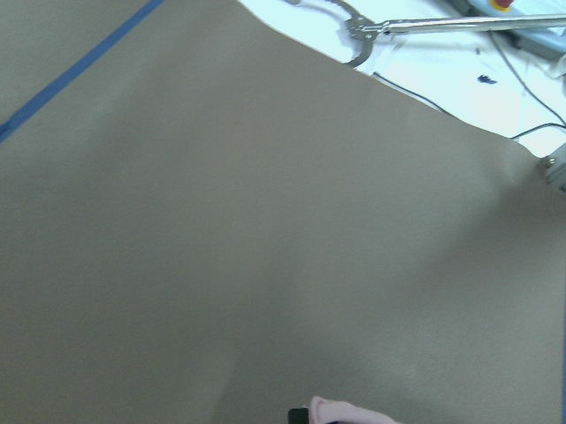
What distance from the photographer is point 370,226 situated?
0.953 ft

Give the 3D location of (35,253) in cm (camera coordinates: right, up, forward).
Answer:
(-13.8, -2.2, 22.9)

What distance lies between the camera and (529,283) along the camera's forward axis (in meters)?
0.296

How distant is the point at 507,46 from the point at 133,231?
656 millimetres

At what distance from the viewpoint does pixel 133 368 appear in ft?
0.694

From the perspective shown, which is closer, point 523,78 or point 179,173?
point 179,173

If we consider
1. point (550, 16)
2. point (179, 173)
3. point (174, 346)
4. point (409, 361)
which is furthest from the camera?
point (550, 16)

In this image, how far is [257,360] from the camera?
0.747 ft

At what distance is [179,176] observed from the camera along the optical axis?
275 millimetres

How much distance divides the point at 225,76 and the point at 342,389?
0.246 m

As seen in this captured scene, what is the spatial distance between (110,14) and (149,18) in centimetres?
3.1

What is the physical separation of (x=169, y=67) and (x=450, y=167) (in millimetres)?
239

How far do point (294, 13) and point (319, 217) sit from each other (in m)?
0.391

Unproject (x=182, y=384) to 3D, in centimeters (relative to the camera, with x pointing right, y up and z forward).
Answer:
(-5.2, -8.8, 21.3)

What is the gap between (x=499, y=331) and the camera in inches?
10.69

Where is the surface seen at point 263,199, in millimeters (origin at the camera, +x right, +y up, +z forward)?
(-13, 10, 282)

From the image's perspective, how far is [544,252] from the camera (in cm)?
31.4

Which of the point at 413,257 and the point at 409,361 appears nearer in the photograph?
the point at 409,361

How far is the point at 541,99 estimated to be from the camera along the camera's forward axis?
60.0 centimetres

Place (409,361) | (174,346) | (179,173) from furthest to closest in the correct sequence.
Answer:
(179,173)
(409,361)
(174,346)

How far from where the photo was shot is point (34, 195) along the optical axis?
24.6cm

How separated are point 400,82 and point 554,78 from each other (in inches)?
11.05
